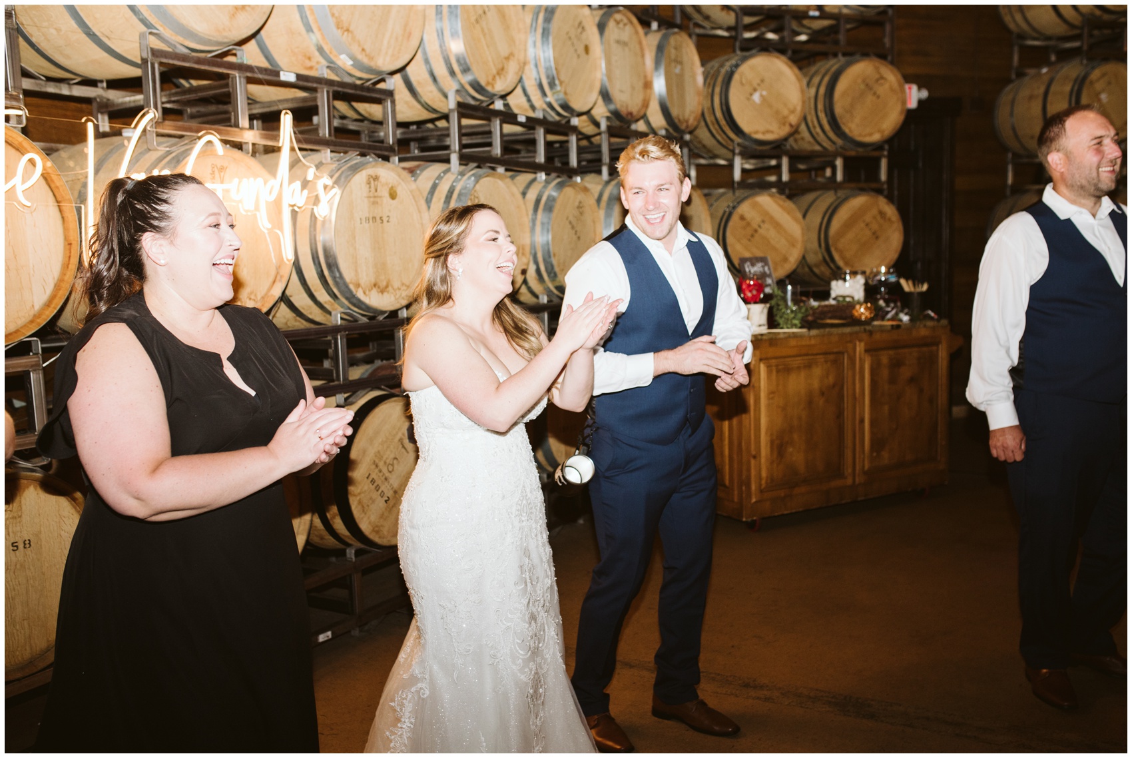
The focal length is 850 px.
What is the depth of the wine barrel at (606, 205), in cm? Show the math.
Edge pixels: (585, 174), (609, 234)
Physical size ≈ 34.1 cm
Size in pixels = sqrt((609 - 585)^2 + (234 - 174)^2) = 65 px
Depth = focal length * physical size / size in pixels = 850 * 34.1 / 65 = 445.9 cm
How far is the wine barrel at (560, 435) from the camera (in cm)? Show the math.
Edge pixels: (566, 410), (541, 474)
Physical size ≈ 34.2 cm
Size in pixels = sqrt((566 - 541)^2 + (474 - 410)^2) = 69 px
Depth = focal length * physical size / size in pixels = 850 * 34.2 / 69 = 421.3 cm
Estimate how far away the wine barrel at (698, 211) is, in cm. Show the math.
Edge pixels: (692, 186), (696, 232)
Physical size ≈ 27.6 cm
Size in pixels = sqrt((696 - 692)^2 + (232 - 186)^2) = 46 px
Depth = focal length * physical size / size in pixels = 850 * 27.6 / 46 = 510.0 cm
